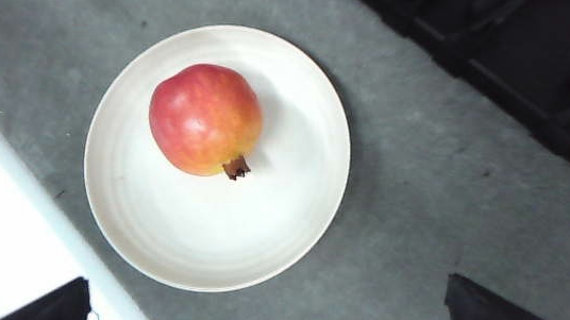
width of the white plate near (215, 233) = 8 in.
